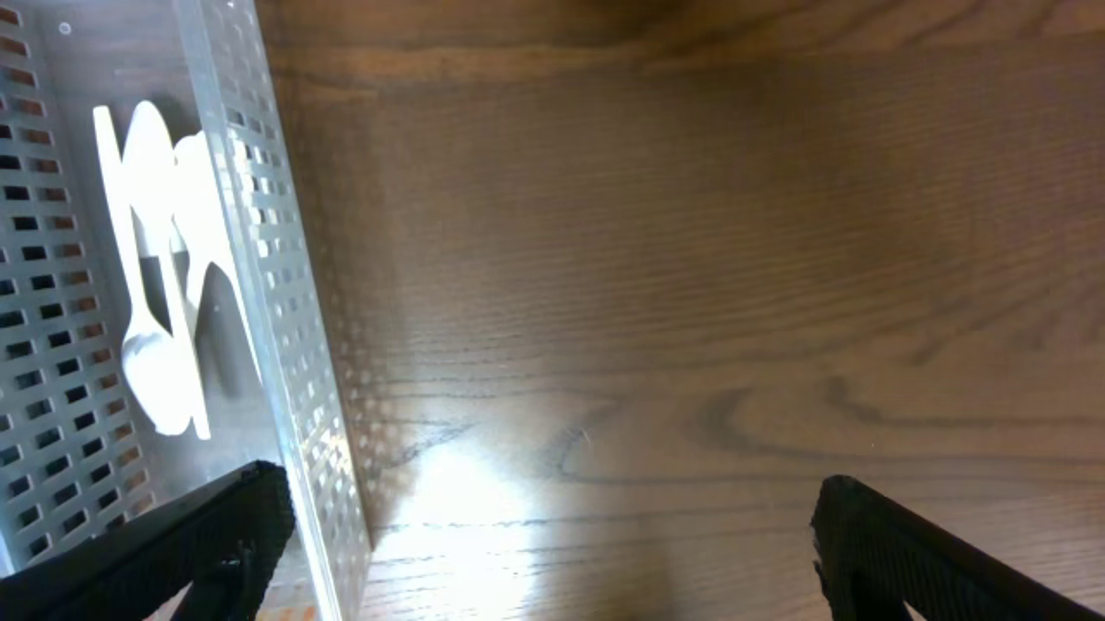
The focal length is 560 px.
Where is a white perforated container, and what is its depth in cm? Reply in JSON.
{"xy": [109, 52], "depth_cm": 27.0}
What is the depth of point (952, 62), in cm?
30.3
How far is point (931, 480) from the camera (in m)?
0.343
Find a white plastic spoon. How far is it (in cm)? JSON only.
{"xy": [147, 342], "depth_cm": 28.2}
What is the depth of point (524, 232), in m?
0.301
